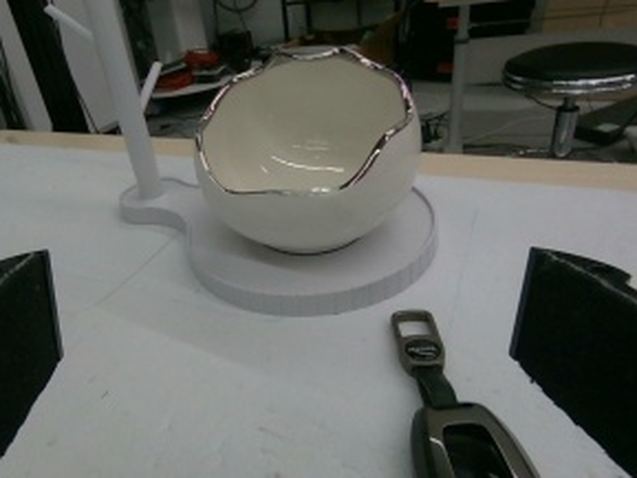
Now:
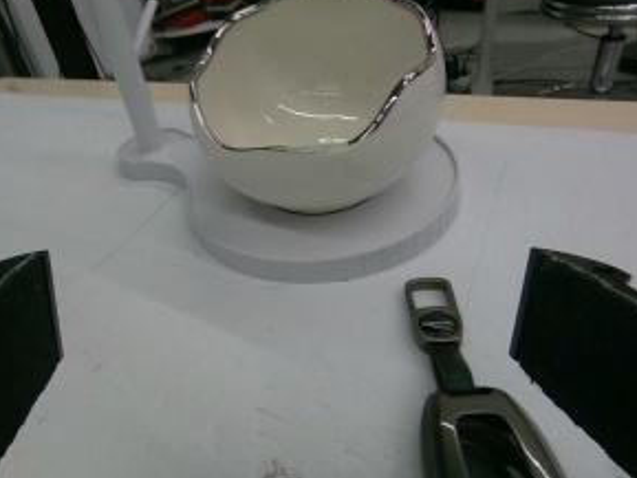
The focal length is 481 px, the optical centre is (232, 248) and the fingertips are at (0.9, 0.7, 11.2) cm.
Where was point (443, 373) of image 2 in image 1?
[428, 391]
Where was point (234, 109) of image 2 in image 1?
[233, 159]
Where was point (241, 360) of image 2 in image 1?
[242, 385]
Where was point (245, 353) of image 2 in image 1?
[246, 379]
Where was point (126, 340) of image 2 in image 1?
[132, 368]
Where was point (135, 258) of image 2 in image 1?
[137, 294]
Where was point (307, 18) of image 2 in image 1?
[299, 82]
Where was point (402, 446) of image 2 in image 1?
[394, 458]
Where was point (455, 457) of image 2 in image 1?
[443, 465]
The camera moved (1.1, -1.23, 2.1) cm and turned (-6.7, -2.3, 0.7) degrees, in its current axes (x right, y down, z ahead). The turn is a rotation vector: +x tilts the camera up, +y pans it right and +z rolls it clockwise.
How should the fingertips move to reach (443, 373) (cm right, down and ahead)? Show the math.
Same point in image 1: (428, 391)
Lens distortion: small
Without the rotation = (428, 391) rotated by (6.7, 2.3, -0.7) degrees = (447, 331)
Parallax in y = 331 - 373 = -42 px
Pixels from centre = 331 - 248 = 83 px
Depth = (focal length * move down - pixels from centre * move ahead) / parallax = (481 * (-1.23) - 83 * 2.1) / (-42) = (-591.63 - 174.3) / (-42) = -765.93 / (-42) = 18.2 cm
Right of the camera = (x - centre x) * depth / focal length = (443 - 232) * 18.2 / 481 = 8.0 cm
Down from the camera = (y - centre y) * depth / focal length = (373 - 248) * 18.2 / 481 = 4.7 cm
From the fingertips = (right, down, depth) - fingertips = (8.0, 4.7, 18.2) - (0.9, 0.7, 11.2) = (7.1, 4.0, 7.0) cm
Would closing now pinch that exact spot? no
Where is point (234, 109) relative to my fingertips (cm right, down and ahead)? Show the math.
Same point in image 1: (233, 159)
Lens distortion: small
Without the rotation = (233, 159) rotated by (6.7, 2.3, -0.7) degrees = (251, 99)
Parallax in x = 251 - 234 = 17 px
Pixels from centre = 251 - 232 = 19 px
Depth = (focal length * move right - pixels from centre * move ahead) / parallax = (481 * 1.1 - 19 * 2.1) / 17 = (529.1 - 39.9) / 17 = 489.2 / 17 = 28.8 cm
Right of the camera = (x - centre x) * depth / focal length = (234 - 232) * 28.8 / 481 = 0.1 cm
Down from the camera = (y - centre y) * depth / focal length = (109 - 248) * 28.8 / 481 = -8.3 cm
From the fingertips = (right, down, depth) - fingertips = (0.1, -8.3, 28.8) - (0.9, 0.7, 11.2) = (-0.8, -9.0, 17.6) cm
Would closing now pinch that exact spot? no
